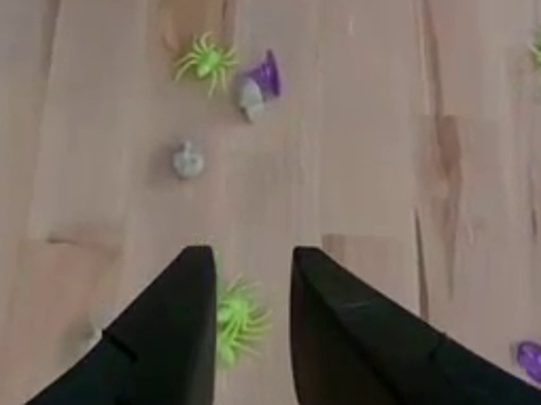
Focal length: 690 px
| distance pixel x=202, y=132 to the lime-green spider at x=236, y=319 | 8.7 centimeters |
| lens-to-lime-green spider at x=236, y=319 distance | 29.2 centimeters |
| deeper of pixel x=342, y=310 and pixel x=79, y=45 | pixel x=79, y=45 |
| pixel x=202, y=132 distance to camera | 31.9 centimeters |
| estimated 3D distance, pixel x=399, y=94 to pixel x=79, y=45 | 15.7 centimeters |
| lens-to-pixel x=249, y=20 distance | 34.1 centimeters |
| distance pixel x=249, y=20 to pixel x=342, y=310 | 27.7 centimeters |
